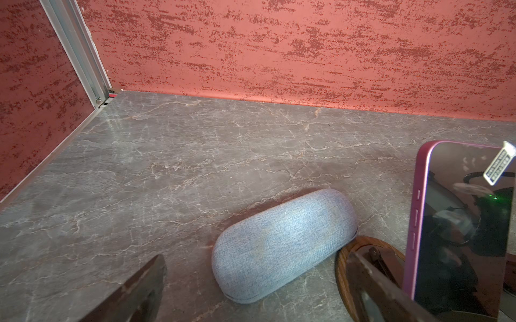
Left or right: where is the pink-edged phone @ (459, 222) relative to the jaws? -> right
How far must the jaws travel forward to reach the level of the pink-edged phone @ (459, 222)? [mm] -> 24 mm
